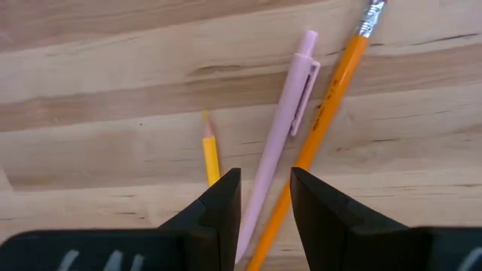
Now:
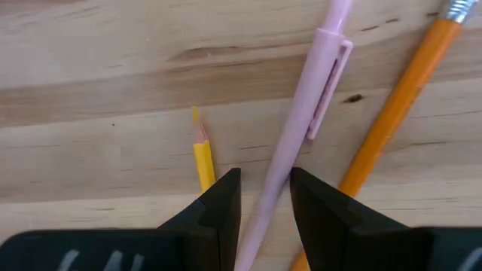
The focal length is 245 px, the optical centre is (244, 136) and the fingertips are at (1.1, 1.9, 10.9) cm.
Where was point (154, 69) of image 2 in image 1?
[177, 81]
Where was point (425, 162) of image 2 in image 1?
[385, 156]
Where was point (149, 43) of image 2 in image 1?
[174, 62]
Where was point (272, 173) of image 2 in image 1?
[263, 165]
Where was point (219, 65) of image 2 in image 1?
[224, 79]
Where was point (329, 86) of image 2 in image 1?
[305, 94]
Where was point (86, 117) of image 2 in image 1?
[121, 118]
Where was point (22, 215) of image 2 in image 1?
[58, 201]
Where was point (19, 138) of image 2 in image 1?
[66, 134]
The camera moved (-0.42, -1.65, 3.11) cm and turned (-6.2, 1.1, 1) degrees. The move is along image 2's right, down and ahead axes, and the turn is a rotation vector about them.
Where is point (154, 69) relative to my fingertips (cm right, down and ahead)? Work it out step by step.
Same point in image 1: (177, 81)
Lens distortion: small
With the camera's turn undone = (177, 81) rotated by (6.2, -1.1, -1) degrees = (169, 53)
Disparity in y = 53 - 69 = -16 px
Pixels from centre = 53 - 136 = -83 px
Depth = (focal length · move down - pixels from centre · move ahead) / disparity = (245 · (-1.65) - (-83) · 3.11) / (-16) = (-404.25 - (-258.13)) / (-16) = -146.12 / (-16) = 9.1 cm
Right of the camera = (x - centre x) · depth / focal length = (154 - 244) · 9.1 / 245 = -3.3 cm
Down from the camera = (y - centre y) · depth / focal length = (69 - 136) · 9.1 / 245 = -2.5 cm
From the fingertips = (right, down, depth) - fingertips = (-3.3, -2.5, 9.1) - (1.1, 1.9, 10.9) = (-4.4, -4.4, -1.8) cm
If I closed now, would that point be between the fingertips? no
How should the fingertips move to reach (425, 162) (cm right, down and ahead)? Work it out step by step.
Same point in image 1: (385, 156)
Lens distortion: small
With the camera's turn undone = (385, 156) rotated by (6.2, -1.1, -1) degrees = (379, 127)
Disparity in x = 379 - 425 = -46 px
Pixels from centre = 379 - 244 = 135 px
Depth = (focal length · move right - pixels from centre · move ahead) / disparity = (245 · (-0.42) - 135 · 3.11) / (-46) = (-102.9 - 419.85) / (-46) = -522.75 / (-46) = 11.4 cm
Right of the camera = (x - centre x) · depth / focal length = (425 - 244) · 11.4 / 245 = 8.4 cm
Down from the camera = (y - centre y) · depth / focal length = (162 - 136) · 11.4 / 245 = 1.2 cm
From the fingertips = (right, down, depth) - fingertips = (8.4, 1.2, 11.4) - (1.1, 1.9, 10.9) = (7.3, -0.7, 0.5) cm
If I closed now, would that point be between the fingertips? no
